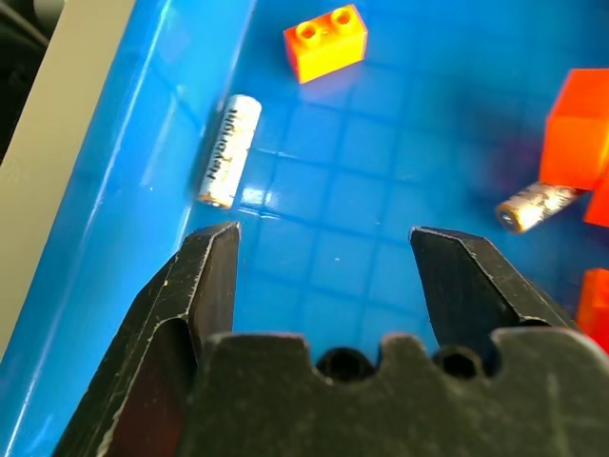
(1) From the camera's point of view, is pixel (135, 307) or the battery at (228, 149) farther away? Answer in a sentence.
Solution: Depth comparison of the battery at (228, 149) and pixel (135, 307): the farther is the battery at (228, 149).
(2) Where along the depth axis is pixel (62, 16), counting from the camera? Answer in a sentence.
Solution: The picture puts pixel (62, 16) at a depth of 7.3 inches.
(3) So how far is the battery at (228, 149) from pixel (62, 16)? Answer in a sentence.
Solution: The real-world distance between the battery at (228, 149) and pixel (62, 16) is approximately 4.8 inches.
